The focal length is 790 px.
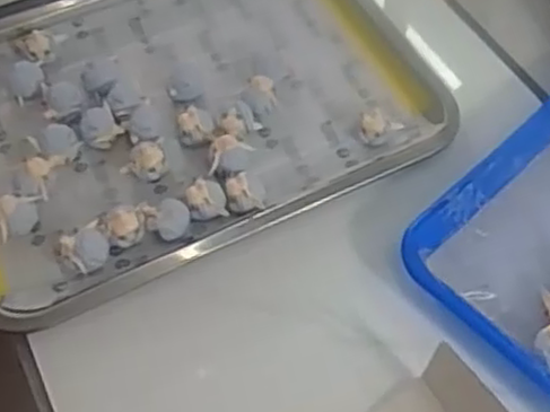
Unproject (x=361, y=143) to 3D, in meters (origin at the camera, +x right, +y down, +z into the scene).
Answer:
(0.064, -0.046, 0.580)

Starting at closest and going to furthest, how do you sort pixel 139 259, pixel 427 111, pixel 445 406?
pixel 445 406
pixel 139 259
pixel 427 111

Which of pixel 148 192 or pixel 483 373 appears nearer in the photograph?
pixel 483 373

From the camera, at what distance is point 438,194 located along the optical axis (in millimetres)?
520

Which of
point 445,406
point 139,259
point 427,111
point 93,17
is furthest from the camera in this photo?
point 93,17

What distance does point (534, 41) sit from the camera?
0.653m

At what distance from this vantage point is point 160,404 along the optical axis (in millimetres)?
476

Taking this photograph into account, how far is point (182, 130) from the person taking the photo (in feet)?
1.852

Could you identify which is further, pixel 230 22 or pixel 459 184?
pixel 230 22

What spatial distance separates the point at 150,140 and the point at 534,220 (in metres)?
0.274

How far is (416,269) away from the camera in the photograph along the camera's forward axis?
1.657 feet

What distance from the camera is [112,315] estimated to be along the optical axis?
1.638 feet

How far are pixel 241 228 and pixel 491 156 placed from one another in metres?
0.179

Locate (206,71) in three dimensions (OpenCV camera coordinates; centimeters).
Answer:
(-5.3, -10.4, 60.4)

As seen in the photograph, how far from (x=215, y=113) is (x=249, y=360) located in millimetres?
179

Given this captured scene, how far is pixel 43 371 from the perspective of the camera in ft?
1.564

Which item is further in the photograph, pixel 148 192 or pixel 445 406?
pixel 148 192

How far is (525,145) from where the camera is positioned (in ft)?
1.816

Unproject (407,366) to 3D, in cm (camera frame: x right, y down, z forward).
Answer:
(7.9, 9.5, 48.2)

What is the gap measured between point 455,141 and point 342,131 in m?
0.084

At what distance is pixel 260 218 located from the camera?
1.712ft

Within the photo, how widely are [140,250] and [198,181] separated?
0.195 feet

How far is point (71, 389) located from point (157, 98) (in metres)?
0.219
